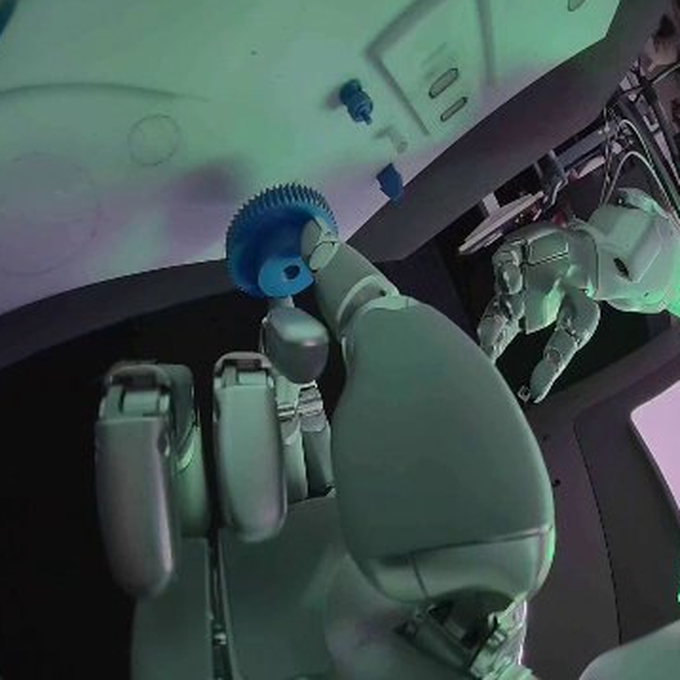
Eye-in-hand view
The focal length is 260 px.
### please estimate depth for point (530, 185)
109.5 cm

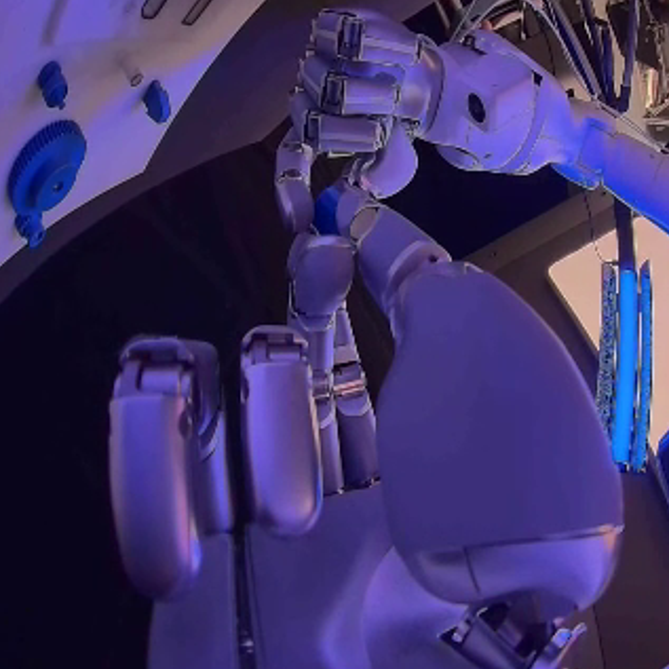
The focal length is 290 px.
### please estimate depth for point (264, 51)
25.7 cm

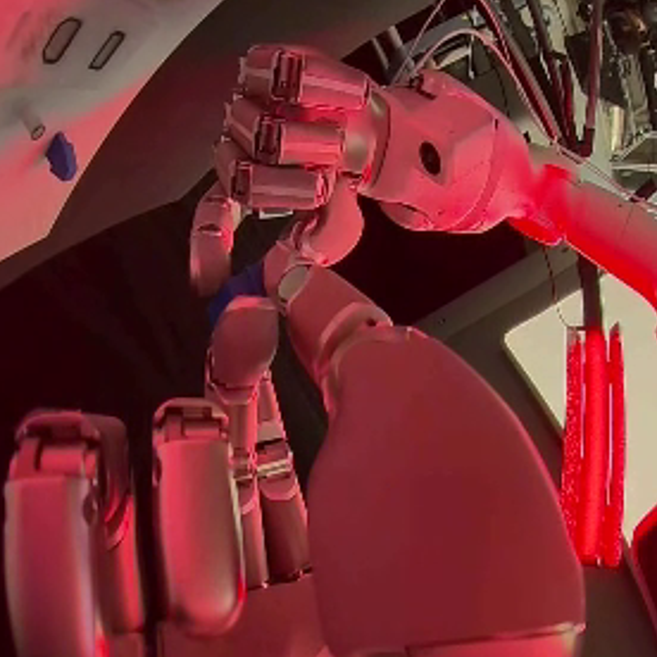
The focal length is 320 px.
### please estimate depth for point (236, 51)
27.2 cm

